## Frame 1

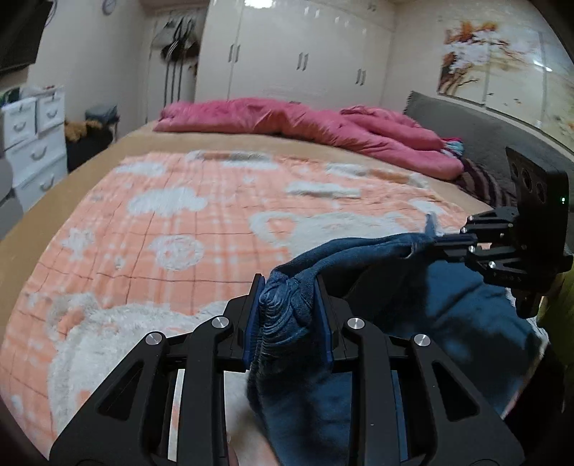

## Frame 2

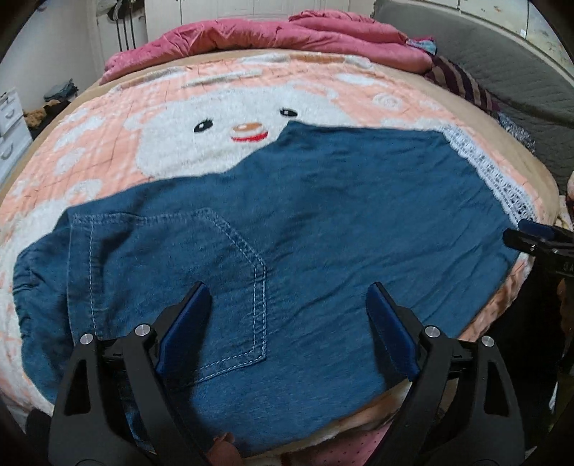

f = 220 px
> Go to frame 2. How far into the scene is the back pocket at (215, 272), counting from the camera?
0.116 m.
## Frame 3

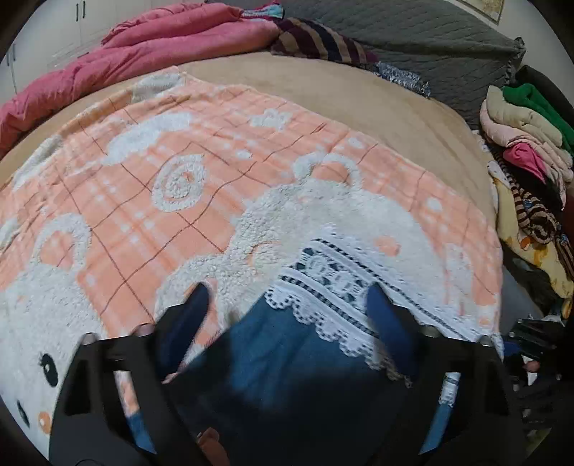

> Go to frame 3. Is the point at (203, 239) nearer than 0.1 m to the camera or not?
No.
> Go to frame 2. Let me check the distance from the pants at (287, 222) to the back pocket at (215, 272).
0.055 m.
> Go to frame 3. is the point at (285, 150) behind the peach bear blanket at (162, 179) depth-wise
Yes.
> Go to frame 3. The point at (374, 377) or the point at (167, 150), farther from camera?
The point at (167, 150).
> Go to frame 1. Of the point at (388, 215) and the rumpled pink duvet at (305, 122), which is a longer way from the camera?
The rumpled pink duvet at (305, 122).
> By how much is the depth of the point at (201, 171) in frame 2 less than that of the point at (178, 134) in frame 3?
0.050 m.
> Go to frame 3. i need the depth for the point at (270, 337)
0.115 m.
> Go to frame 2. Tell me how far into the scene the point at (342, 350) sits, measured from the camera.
0.098 m.
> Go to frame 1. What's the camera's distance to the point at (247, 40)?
1.815 m.
